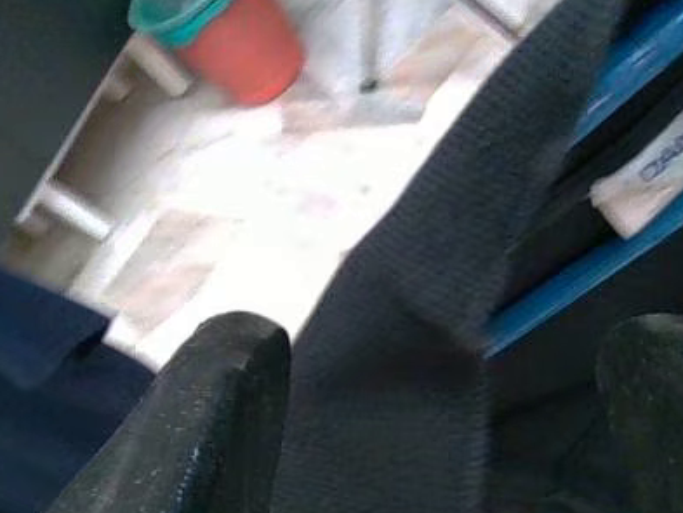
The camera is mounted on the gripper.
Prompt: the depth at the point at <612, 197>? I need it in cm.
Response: Looks like 13.7 cm.

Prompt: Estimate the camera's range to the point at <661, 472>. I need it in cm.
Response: Depth: 7.6 cm.

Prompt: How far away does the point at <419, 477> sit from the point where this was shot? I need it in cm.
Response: 11.1 cm or so.

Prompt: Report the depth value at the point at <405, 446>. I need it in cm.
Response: Estimated at 11.2 cm.

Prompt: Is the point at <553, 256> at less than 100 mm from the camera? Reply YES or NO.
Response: NO

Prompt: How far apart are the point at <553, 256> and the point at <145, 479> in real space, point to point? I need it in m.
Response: Estimated: 0.116 m.

